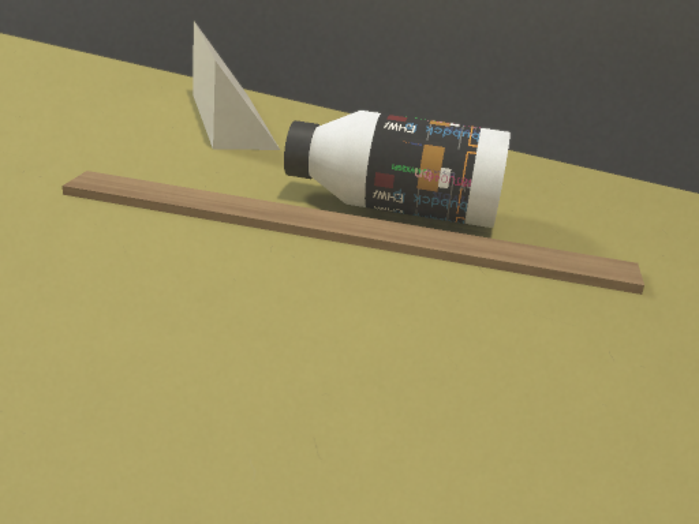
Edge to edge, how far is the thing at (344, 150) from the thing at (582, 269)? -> 11 millimeters
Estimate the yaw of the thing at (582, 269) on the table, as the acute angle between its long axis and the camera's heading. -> 81°
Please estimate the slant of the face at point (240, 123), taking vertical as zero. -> 0°
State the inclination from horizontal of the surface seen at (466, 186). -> 84°
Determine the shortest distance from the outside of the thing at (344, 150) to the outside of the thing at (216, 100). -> 62 millimeters
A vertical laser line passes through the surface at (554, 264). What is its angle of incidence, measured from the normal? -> 2°
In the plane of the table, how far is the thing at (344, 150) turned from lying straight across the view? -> 11°
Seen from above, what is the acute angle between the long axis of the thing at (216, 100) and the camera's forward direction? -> 18°
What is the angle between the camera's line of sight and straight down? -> 65°
